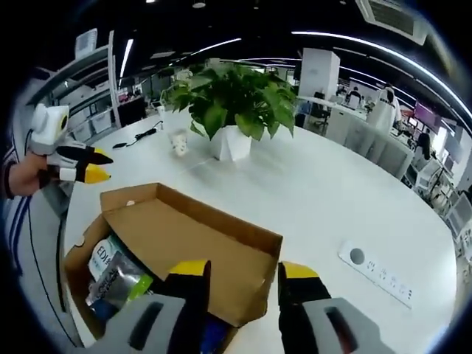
Operator: I need the 3D location of the green plant in the camera's coordinate frame (x right, y down, z forward). What is it in millimeters?
Robot: [-45, -237, 334]
Operator: camera frame is x right, y down, z forward. where is the white power strip, in millimeters?
Robot: [230, 135, 246]
